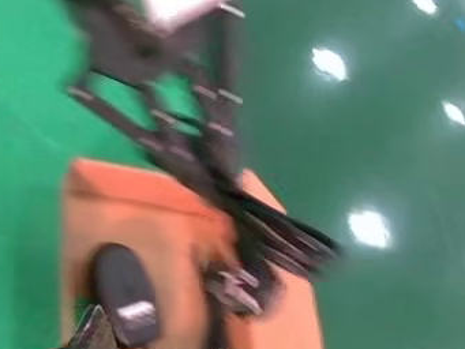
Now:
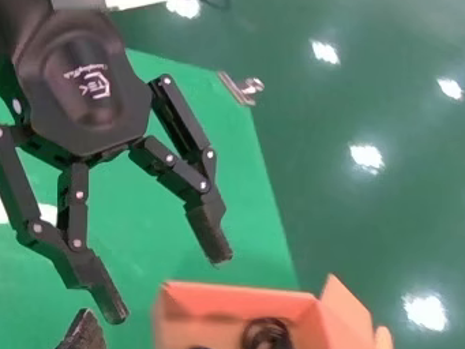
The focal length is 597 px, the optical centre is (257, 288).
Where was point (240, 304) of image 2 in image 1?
[155, 190]
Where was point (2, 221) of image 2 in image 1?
out of view
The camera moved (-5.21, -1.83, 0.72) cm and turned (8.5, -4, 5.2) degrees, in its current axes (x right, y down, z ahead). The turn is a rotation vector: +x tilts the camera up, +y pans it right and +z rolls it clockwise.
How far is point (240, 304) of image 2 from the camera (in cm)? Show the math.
Same point in image 1: (155, 190)
Lens distortion: small
Without the rotation = (155, 190) rotated by (-8.5, 4, -5.2) degrees = (194, 287)
Disparity in x = 194 - 240 = -46 px
Pixels from centre = 194 - 257 = -63 px
Depth = (focal length × move right - pixels from centre × move ahead) / disparity = (597 × (-5.21) - (-63) × 0.72) / (-46) = (-3110.37 - (-45.36)) / (-46) = -3065.01 / (-46) = 66.6 cm
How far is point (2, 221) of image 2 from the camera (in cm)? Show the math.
Same point in image 1: out of view, so can't triangulate
Depth by eye ≈ 62.5 cm
